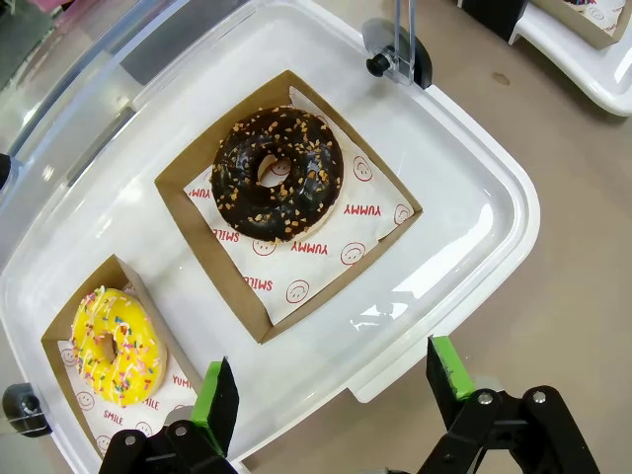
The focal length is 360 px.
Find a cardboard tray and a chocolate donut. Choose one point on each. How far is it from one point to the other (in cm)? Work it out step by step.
Cardboard tray: at (196, 158), depth ≈ 25.2 cm
Chocolate donut: at (273, 214), depth ≈ 22.0 cm
Difference across the image ≈ 7.8 cm
Depth difference = 25.2 - 22.0 = 3.2 cm
Total distance = √(difference across the image² + depth difference²) = √(7.8² + 3.2²) = 8.4 cm
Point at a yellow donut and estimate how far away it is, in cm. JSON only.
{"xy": [125, 380], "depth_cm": 22.2}
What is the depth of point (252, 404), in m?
0.237
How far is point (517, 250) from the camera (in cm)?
20.1
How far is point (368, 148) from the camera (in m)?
0.223
